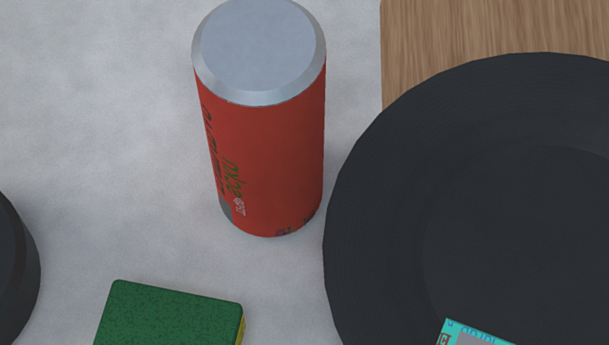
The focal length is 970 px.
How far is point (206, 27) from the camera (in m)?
0.381
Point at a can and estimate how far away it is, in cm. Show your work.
Position in the image: (263, 111)
Opposite edges: (203, 118), (324, 118)
Size in pixels = 324 − 203 = 121 px
Physical size ≈ 5.1 cm
Depth = focal length × physical size / size in pixels = 970 × 5.1 / 121 = 40.9 cm
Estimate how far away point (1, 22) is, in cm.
54.7
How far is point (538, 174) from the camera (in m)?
0.496
